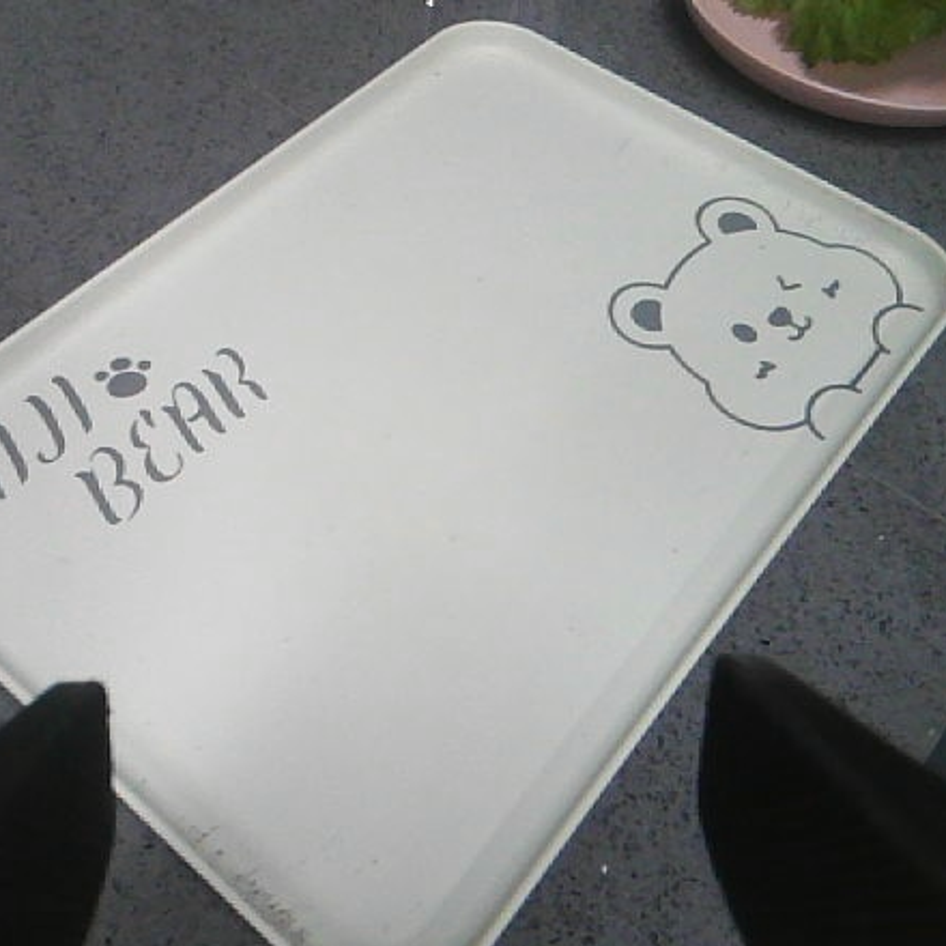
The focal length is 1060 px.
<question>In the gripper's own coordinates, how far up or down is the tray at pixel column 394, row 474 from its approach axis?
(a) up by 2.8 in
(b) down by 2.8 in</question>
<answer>(b)</answer>
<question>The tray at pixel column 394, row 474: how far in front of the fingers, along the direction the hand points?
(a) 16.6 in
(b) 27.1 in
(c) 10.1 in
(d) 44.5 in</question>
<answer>(c)</answer>
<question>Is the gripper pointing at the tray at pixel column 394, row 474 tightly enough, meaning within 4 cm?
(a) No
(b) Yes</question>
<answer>(a)</answer>
